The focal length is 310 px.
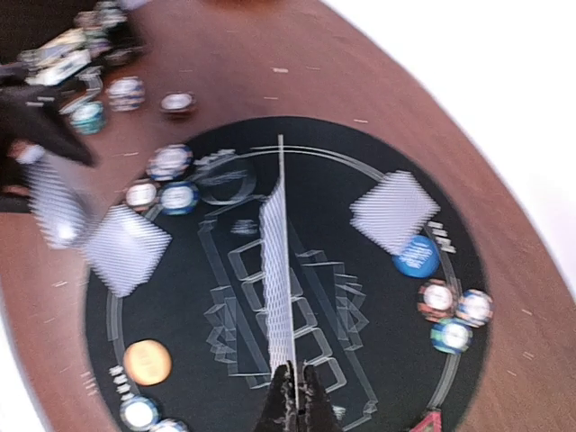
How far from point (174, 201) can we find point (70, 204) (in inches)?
6.89

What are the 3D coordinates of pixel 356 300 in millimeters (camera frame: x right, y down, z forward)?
(67, 91, 307)

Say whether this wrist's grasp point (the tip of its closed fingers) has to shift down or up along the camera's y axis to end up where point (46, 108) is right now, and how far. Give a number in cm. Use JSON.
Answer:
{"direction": "up", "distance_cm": 13.2}

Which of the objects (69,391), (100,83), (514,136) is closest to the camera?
(69,391)

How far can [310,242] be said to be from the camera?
0.33 meters

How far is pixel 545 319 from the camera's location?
301 mm

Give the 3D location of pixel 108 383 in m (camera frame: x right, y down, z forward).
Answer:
(-0.207, 0.192, 0.265)

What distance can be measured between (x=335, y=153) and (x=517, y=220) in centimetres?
27.3

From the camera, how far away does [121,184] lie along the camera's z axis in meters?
0.34

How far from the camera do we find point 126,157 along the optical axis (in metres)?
0.36

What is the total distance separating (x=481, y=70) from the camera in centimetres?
31.4

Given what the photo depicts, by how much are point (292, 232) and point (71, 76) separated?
43.1cm

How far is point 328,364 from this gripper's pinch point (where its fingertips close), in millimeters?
220

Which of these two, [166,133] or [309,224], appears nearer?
[309,224]

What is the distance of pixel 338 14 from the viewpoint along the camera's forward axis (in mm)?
460

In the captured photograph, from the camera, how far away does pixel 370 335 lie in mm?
295

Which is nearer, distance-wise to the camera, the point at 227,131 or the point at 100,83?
the point at 227,131

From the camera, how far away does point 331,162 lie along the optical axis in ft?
1.17

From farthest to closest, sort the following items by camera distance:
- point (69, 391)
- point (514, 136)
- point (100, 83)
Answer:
point (100, 83) → point (514, 136) → point (69, 391)

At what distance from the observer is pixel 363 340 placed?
11.55 inches

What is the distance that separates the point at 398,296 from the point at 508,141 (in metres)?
0.26

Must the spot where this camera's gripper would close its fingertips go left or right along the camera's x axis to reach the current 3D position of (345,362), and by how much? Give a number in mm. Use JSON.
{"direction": "right", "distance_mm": 53}

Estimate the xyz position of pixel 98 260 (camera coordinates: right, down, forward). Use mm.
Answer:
(-228, 55, 308)

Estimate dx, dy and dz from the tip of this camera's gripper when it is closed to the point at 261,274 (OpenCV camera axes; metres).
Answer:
(-0.034, 0.009, 0.220)

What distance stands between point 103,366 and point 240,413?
0.16m

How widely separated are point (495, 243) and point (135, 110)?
0.52 meters

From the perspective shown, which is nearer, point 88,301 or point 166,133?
point 88,301
